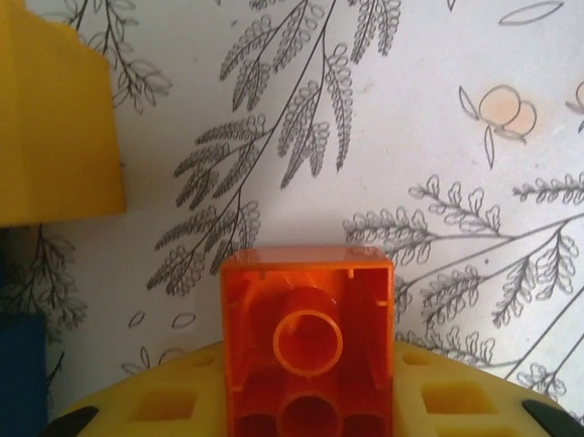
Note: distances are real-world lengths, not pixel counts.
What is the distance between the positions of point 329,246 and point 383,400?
0.036 metres

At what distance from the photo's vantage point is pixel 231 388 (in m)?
0.072

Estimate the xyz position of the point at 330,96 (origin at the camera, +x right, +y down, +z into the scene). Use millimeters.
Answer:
(9, -29, 92)

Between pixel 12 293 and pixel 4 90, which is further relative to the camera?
pixel 12 293

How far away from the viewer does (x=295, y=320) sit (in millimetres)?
81

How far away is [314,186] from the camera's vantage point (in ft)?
0.307

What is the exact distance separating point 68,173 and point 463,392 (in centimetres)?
8.5

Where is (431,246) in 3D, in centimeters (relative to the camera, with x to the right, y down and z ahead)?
(3.3, 0.7, 9.2)

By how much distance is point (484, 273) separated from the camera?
0.300 ft

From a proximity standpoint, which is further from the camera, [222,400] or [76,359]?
[76,359]

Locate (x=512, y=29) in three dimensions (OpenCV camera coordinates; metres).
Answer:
(0.050, -0.043, 0.087)

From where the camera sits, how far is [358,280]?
0.080 metres

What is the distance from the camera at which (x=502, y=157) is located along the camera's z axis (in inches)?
3.51

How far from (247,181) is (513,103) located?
2.54 inches

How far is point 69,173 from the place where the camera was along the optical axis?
78 millimetres

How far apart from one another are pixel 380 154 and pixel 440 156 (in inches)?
0.54

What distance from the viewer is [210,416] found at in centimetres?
6.2

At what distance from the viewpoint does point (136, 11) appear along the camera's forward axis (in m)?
0.095

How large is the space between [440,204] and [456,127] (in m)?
0.018

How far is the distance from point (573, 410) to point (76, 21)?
0.500 ft

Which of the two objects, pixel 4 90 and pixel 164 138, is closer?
pixel 4 90
